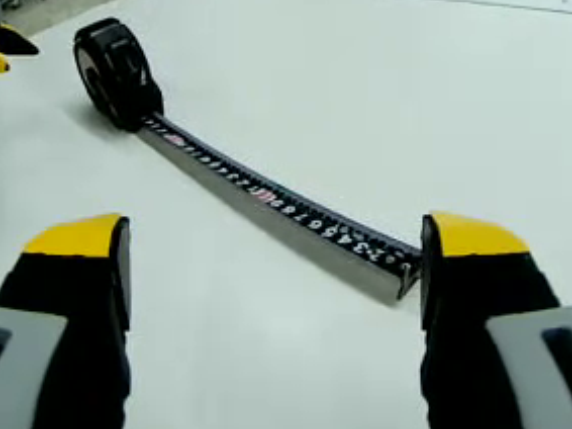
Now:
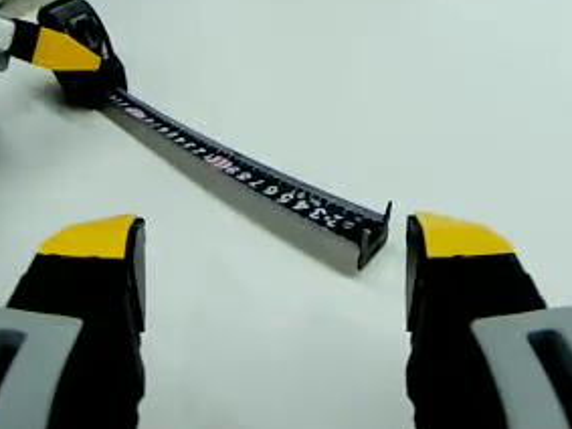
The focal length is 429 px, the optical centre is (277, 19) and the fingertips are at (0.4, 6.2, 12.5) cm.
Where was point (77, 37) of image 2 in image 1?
[118, 62]
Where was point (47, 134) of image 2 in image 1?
[82, 154]
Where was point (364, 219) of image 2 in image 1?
[404, 254]
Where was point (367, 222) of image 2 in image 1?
[407, 256]
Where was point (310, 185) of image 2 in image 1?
[352, 220]
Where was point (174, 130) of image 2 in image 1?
[216, 160]
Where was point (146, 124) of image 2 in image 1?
[187, 152]
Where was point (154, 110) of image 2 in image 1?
[194, 138]
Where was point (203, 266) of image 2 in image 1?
[239, 292]
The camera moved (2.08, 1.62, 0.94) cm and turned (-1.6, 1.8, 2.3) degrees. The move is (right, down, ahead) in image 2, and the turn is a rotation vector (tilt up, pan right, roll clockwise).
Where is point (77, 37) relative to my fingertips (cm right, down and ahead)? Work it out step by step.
In image 1: (118, 62)
Lens distortion: too large to triangulate
Depth by eye ≈ 31.2 cm
Right of the camera ≈ -15.7 cm
Down from the camera ≈ 1.4 cm
From the fingertips = (right, down, depth) − fingertips = (-15.7, 1.4, 31.2) − (0.4, 6.2, 12.5) = (-16.1, -4.8, 18.7) cm
Would the fingertips close on that exact spot? no
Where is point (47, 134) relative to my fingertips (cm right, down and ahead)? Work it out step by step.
In image 1: (82, 154)
Lens distortion: too large to triangulate
Depth by eye ≈ 30.1 cm
Right of the camera ≈ -18.5 cm
Down from the camera ≈ 9.2 cm
From the fingertips = (right, down, depth) − fingertips = (-18.5, 9.2, 30.1) − (0.4, 6.2, 12.5) = (-18.9, 3.0, 17.6) cm
Would the fingertips close on that exact spot? no
